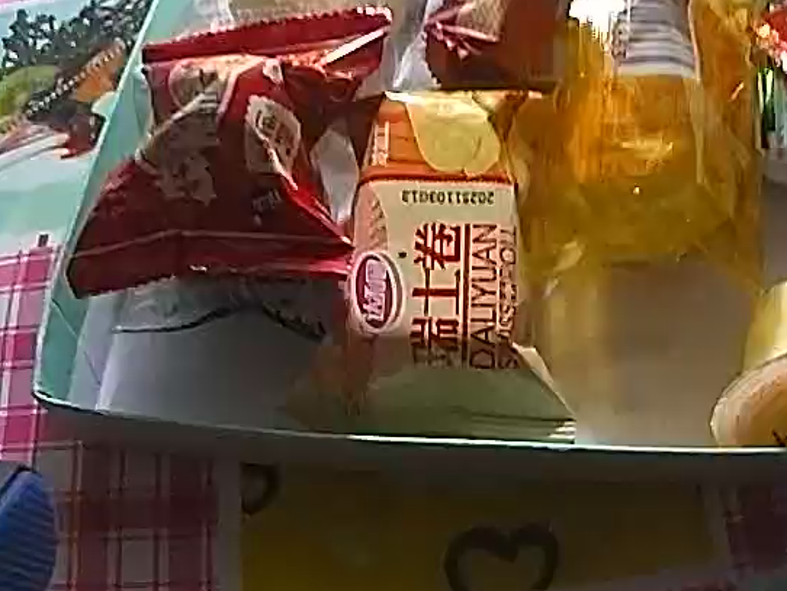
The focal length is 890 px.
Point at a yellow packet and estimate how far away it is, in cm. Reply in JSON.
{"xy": [657, 98], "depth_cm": 20.6}
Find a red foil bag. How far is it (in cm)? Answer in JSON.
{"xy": [494, 6], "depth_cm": 23.2}
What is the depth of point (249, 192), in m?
0.196
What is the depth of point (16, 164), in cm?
29.0
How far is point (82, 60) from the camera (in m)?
0.317
